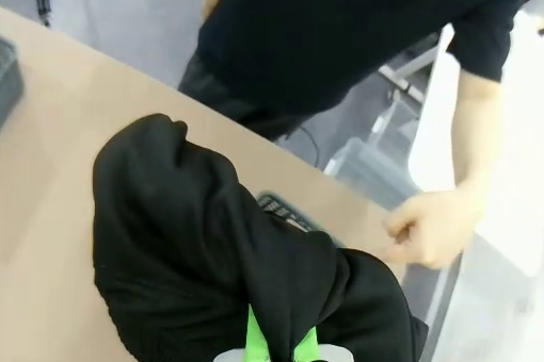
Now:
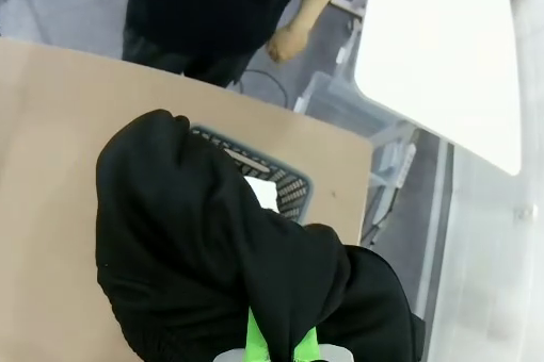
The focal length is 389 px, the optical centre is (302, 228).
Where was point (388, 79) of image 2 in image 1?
[437, 170]
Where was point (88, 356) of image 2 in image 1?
out of view
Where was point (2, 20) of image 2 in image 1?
[55, 11]
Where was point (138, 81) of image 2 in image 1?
[208, 127]
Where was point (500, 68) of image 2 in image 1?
[534, 171]
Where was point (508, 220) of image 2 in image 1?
[508, 312]
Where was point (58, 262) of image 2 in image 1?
[94, 294]
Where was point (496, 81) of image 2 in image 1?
[529, 183]
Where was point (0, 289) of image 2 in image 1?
[26, 307]
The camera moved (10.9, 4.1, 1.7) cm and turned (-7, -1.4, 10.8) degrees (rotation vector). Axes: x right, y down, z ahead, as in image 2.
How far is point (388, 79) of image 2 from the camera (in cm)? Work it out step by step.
In image 1: (437, 170)
Lens distortion: too large to triangulate
Depth by eye: about 86.8 cm
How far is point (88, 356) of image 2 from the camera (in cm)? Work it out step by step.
In image 1: out of view, so can't triangulate
Depth by eye: about 56.5 cm
